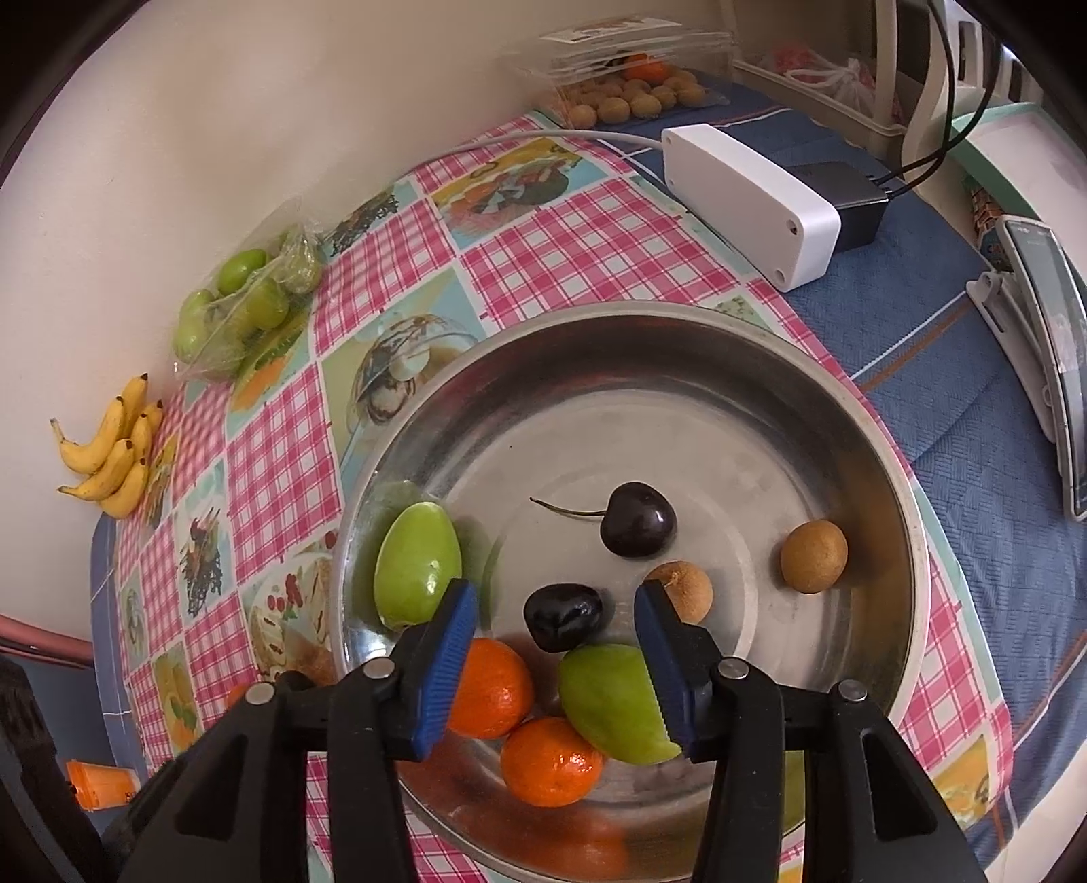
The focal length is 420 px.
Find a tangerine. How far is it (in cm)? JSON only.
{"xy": [496, 694], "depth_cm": 13.2}
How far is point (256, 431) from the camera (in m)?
0.27
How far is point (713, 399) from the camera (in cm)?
16.3
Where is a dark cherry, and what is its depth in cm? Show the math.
Location: (564, 615)
Opposite edges: (524, 618), (602, 618)
Apparent span = 602 − 524 = 78 px
Physical span ≈ 2.8 cm
Depth = focal length × physical span / apparent span = 420 × 2.8 / 78 = 15.1 cm
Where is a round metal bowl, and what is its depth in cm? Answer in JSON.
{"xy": [575, 403], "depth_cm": 18.5}
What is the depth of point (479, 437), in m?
0.19
